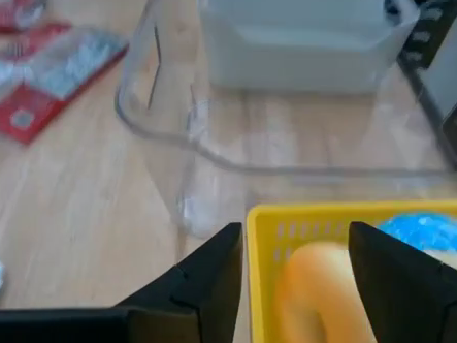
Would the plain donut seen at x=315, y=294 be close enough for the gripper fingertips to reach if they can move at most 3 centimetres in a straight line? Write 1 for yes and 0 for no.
0

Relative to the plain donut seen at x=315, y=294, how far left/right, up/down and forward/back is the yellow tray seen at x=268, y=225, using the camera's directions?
left: 2.2 centimetres, up: 2.9 centimetres, forward: 2.9 centimetres

